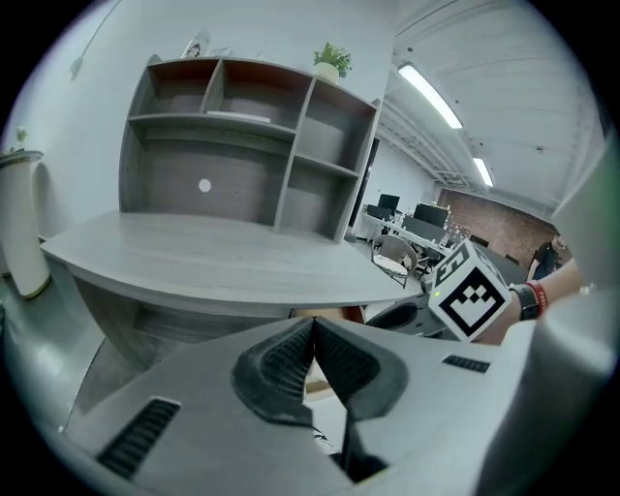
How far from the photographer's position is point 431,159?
9.318 ft

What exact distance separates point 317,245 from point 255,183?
33.4 cm

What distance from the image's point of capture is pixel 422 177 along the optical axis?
344.6cm

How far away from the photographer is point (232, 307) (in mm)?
191

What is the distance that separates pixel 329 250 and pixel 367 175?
349.9cm

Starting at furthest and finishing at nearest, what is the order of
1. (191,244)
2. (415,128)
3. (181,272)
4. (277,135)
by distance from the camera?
(415,128) → (277,135) → (191,244) → (181,272)

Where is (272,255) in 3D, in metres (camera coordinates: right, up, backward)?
(-0.091, -0.019, -0.344)

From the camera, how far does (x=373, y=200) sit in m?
3.450

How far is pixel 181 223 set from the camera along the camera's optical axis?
0.364m

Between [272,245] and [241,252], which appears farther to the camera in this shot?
[272,245]

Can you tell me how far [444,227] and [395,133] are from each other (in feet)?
8.326

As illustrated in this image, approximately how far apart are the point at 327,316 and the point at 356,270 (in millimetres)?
144

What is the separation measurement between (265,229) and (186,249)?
286mm

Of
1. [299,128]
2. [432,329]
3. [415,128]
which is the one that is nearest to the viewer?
[432,329]

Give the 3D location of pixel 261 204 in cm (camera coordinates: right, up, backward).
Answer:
(-19.5, 16.9, -55.0)

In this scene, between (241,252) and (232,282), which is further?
(241,252)

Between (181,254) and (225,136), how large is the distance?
444mm

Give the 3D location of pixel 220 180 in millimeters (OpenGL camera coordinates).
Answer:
(-339, 252, -472)

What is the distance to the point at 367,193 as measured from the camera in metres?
3.357

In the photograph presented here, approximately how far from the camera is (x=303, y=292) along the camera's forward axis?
0.815 feet

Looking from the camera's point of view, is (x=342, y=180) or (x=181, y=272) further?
(x=342, y=180)

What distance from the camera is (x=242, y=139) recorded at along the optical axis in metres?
0.423

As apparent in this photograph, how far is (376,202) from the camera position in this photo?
3.497 meters
